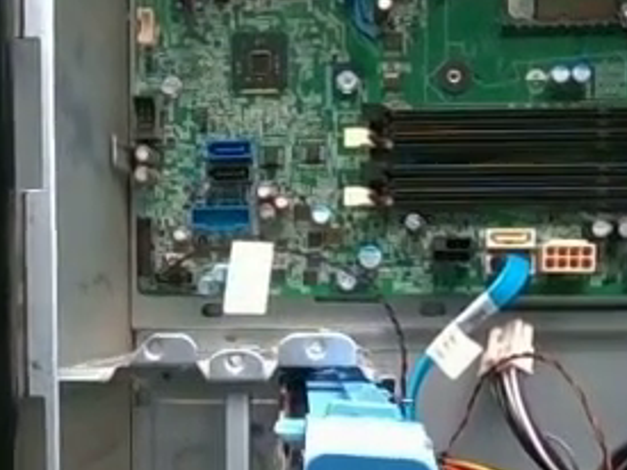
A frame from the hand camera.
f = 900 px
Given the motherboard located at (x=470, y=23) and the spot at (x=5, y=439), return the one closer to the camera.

The spot at (x=5, y=439).

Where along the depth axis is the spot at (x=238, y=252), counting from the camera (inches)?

11.2 inches.

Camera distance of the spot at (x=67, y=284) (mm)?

282 millimetres.

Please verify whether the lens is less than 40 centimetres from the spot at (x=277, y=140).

Yep.

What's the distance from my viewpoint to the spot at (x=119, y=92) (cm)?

34.2 centimetres.

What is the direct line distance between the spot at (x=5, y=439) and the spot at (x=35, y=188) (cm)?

5.4 centimetres.

